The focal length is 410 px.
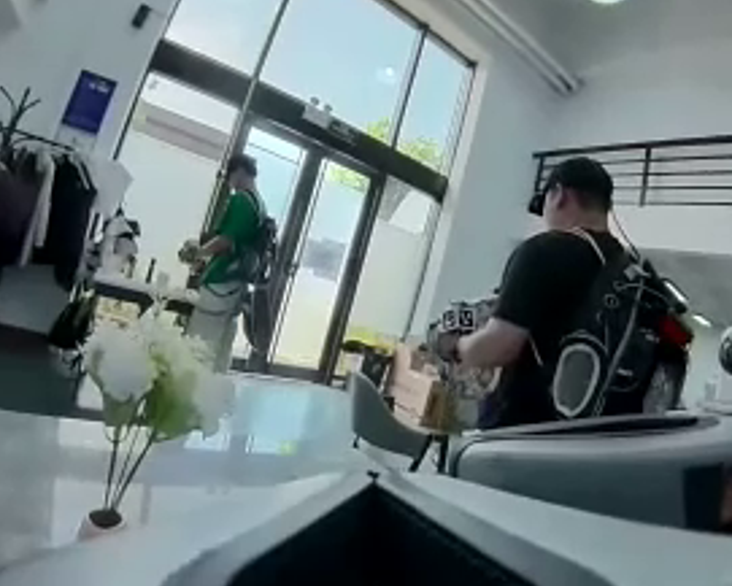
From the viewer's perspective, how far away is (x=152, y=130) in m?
3.137

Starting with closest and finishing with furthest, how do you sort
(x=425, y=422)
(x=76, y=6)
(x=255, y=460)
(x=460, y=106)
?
(x=255, y=460)
(x=76, y=6)
(x=425, y=422)
(x=460, y=106)

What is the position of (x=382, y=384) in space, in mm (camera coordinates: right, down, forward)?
(170, 969, 4238)

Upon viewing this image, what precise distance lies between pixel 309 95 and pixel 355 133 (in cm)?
60.4

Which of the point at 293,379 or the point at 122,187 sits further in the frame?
the point at 293,379

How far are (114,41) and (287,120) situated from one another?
5.465 ft

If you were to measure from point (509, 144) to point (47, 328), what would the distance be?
206.82 inches

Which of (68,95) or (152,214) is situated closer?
(68,95)

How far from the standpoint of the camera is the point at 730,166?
3155 mm

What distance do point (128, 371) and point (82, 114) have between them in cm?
331.5

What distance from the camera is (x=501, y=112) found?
4753mm

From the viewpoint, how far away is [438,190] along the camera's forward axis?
184.17 inches

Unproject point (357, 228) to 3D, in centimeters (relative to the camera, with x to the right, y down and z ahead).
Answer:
(-8.5, -68.2, 424.1)

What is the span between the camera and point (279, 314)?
3.917 metres

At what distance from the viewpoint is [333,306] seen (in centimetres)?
420.8

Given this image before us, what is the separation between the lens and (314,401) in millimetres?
3551

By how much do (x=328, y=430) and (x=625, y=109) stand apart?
4.866 meters

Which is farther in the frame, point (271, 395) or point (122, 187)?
point (271, 395)

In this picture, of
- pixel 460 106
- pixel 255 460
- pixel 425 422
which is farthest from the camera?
pixel 460 106

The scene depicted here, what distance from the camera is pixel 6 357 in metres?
2.255

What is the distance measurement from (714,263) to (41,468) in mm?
4970

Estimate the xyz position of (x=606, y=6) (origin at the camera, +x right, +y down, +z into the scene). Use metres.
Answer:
(3.304, -3.891, 4.363)

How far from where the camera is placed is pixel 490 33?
447.0cm
